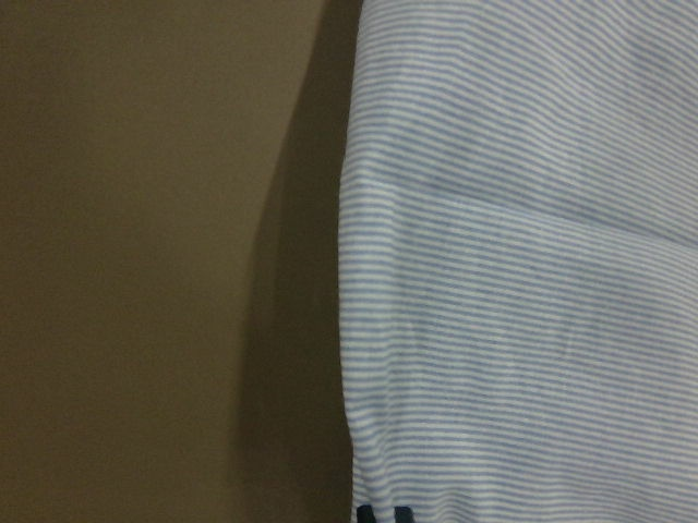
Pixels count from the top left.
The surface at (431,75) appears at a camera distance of 0.154 m.
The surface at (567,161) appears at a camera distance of 0.177 m.
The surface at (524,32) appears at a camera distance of 0.167 m.
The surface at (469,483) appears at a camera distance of 0.168 m.
